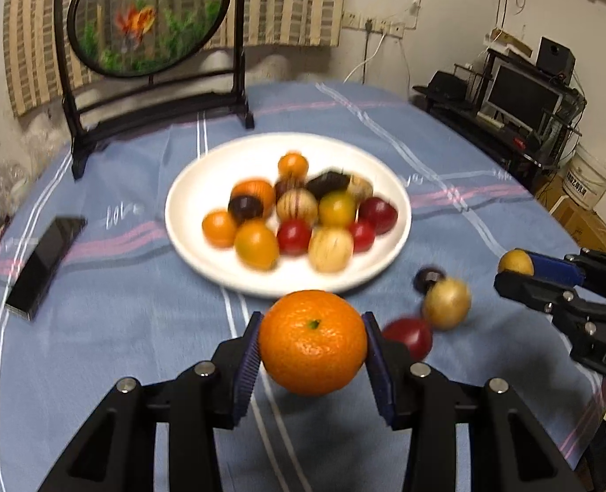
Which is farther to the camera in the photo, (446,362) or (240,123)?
(240,123)

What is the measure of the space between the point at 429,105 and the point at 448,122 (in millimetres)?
156

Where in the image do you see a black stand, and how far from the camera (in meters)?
(164, 121), 0.435 meters

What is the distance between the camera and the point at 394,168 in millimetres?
369

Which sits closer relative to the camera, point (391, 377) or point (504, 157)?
point (391, 377)

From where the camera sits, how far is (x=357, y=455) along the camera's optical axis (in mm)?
139

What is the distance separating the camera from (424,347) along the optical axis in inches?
6.53

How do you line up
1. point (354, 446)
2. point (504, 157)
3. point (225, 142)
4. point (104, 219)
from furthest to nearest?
point (504, 157), point (225, 142), point (104, 219), point (354, 446)

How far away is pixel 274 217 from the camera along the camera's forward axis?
0.924 feet

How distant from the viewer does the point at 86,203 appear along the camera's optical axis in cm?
29.5

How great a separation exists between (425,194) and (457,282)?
0.17 meters

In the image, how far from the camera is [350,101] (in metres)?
0.54

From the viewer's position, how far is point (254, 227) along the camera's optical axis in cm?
22.1

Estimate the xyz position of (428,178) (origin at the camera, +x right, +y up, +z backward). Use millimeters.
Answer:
(182, 99, -358)

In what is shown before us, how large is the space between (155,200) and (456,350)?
36.1 centimetres

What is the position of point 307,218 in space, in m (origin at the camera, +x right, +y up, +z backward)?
(0.004, 0.025, -0.244)

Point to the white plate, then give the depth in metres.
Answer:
[188, 238], 0.238 metres

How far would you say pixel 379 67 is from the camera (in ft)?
3.57

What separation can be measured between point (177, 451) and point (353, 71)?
1356 mm

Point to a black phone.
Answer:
(44, 267)
